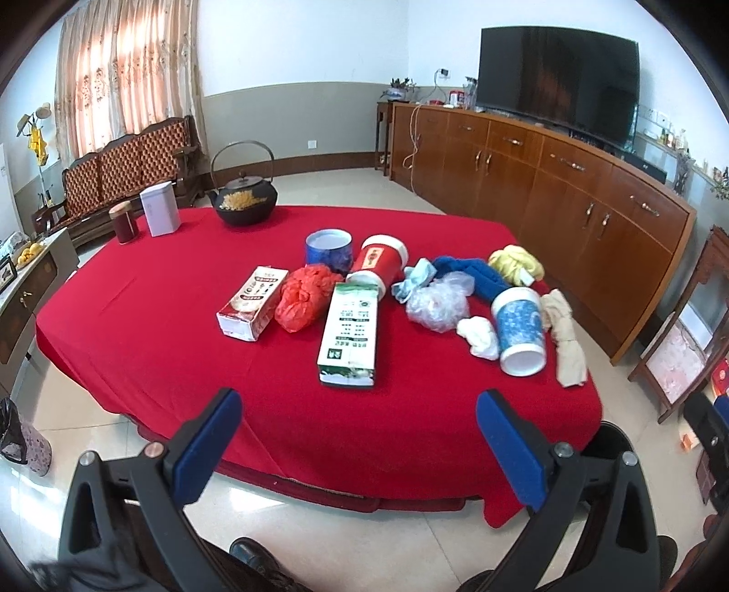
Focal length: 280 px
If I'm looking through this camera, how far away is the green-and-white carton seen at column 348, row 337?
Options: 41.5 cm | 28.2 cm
28.2 cm
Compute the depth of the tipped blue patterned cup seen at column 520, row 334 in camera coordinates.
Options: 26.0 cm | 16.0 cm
26.0 cm
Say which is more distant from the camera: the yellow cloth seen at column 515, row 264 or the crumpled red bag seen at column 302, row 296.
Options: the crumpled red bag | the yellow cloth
the yellow cloth
